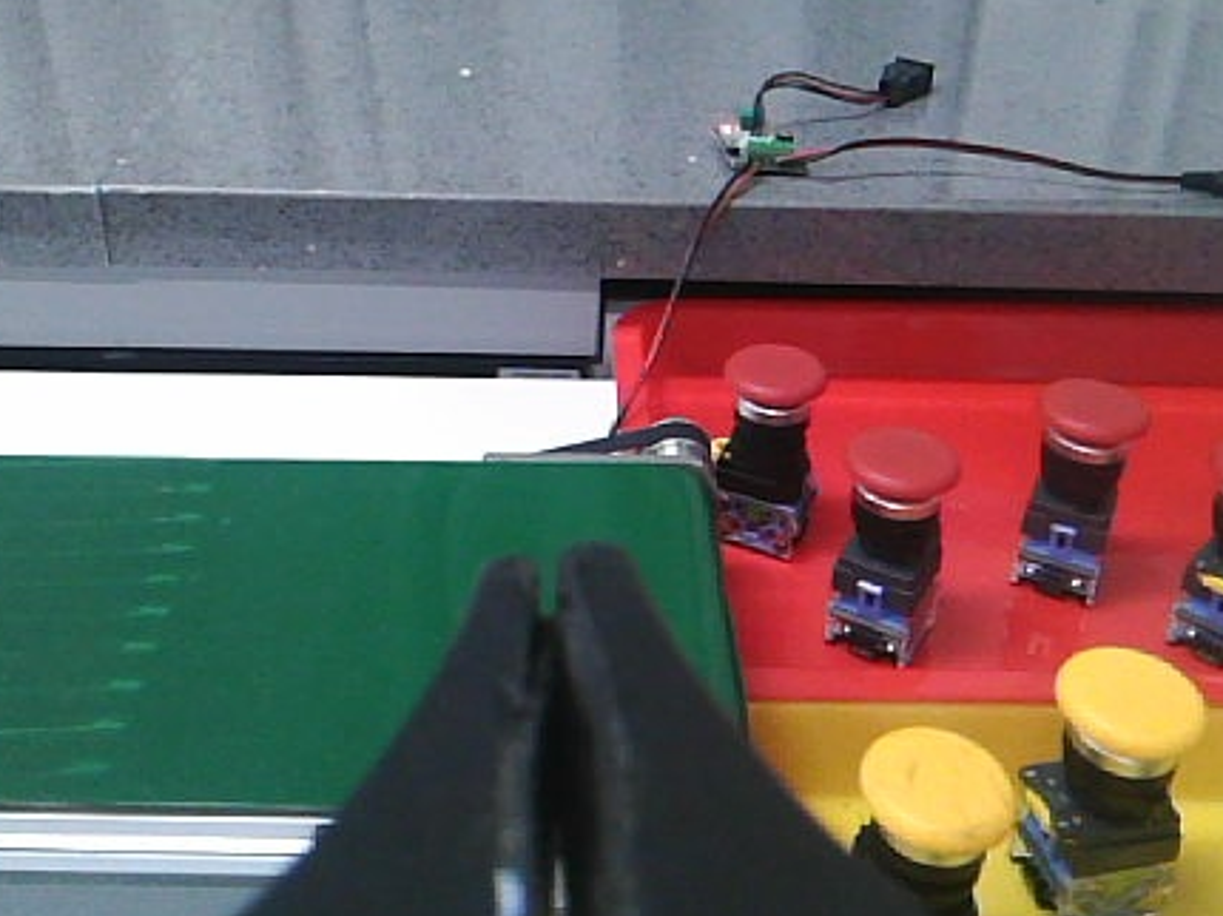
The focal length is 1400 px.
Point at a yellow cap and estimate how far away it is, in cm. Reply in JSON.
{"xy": [937, 795], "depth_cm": 34.4}
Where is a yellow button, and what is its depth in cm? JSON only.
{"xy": [1133, 709], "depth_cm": 36.9}
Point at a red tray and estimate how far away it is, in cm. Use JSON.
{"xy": [962, 371], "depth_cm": 64.9}
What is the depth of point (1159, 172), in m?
0.644
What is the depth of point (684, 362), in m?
0.649
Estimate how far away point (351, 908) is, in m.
0.067
